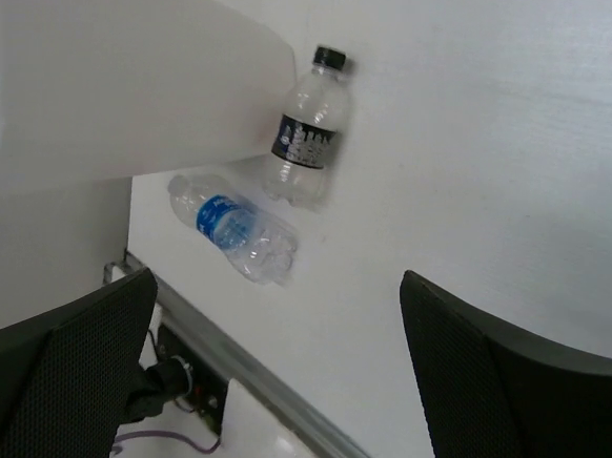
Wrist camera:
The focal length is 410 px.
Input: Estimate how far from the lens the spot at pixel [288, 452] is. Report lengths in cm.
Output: 52.9 cm
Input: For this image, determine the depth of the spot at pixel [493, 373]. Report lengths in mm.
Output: 81 mm
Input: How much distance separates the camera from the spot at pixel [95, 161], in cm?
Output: 32.3 cm
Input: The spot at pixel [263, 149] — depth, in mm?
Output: 480 mm
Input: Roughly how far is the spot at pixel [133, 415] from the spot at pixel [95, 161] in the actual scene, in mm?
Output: 406 mm
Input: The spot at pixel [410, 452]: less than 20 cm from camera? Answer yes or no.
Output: no
